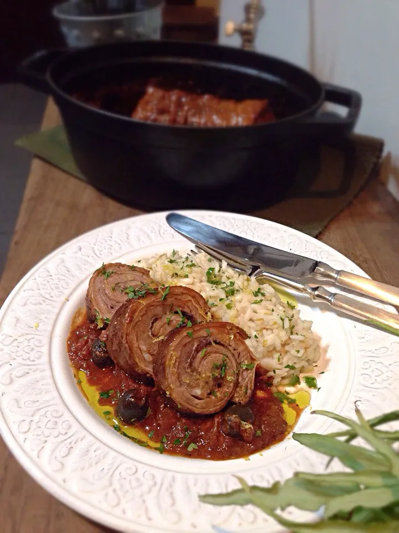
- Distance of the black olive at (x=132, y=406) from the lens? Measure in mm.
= 462
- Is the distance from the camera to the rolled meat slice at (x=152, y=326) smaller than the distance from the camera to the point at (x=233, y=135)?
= Yes
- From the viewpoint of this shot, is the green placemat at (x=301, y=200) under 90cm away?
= Yes
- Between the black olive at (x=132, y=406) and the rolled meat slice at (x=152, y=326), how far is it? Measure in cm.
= 6.1
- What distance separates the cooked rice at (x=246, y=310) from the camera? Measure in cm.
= 52.2
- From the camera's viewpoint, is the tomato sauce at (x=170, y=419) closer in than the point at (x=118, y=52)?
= Yes
